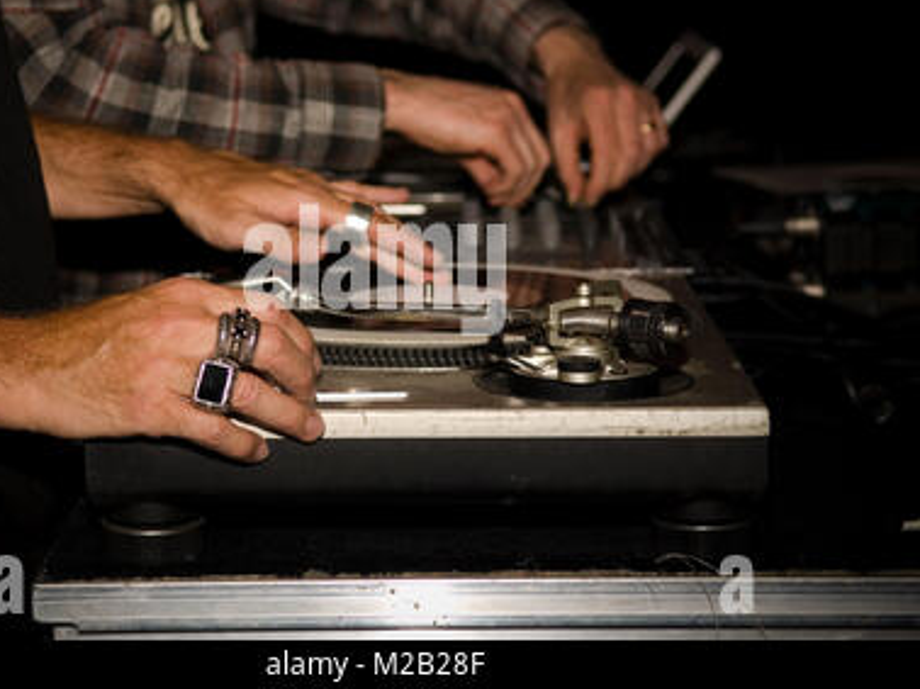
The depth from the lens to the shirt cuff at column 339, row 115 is 1.52m.
